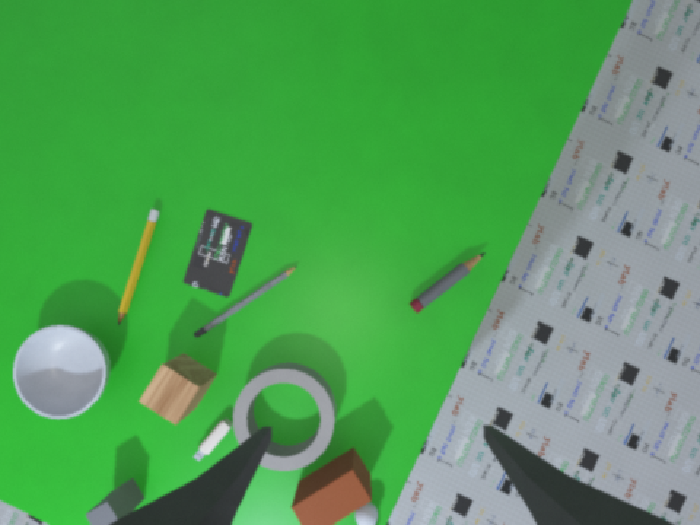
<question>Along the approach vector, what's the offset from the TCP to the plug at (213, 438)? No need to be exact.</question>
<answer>25 cm</answer>
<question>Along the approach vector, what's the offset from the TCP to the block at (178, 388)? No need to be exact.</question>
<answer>21 cm</answer>
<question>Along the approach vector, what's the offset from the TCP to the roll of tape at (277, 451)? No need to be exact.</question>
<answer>24 cm</answer>
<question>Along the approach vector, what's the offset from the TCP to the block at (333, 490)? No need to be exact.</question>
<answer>21 cm</answer>
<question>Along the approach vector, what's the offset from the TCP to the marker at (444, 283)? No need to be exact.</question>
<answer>24 cm</answer>
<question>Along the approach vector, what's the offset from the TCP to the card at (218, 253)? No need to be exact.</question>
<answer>26 cm</answer>
